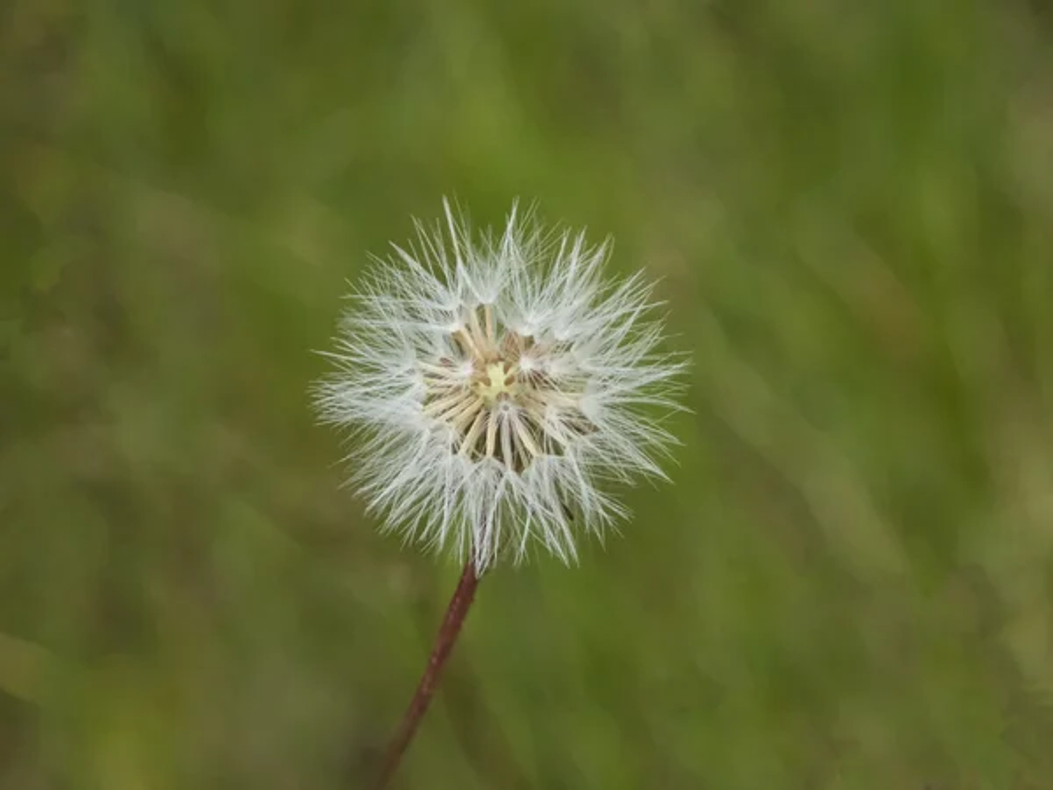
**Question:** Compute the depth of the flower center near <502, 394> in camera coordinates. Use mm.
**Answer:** 155

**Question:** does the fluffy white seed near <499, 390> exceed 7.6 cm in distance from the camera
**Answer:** Yes.

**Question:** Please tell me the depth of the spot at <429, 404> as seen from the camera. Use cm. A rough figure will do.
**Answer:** 16

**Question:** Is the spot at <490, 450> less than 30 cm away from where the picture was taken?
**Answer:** Yes.

